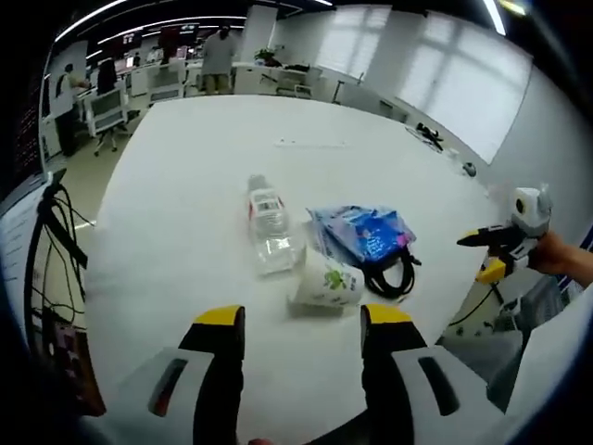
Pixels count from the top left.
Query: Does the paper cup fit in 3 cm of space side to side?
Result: nope
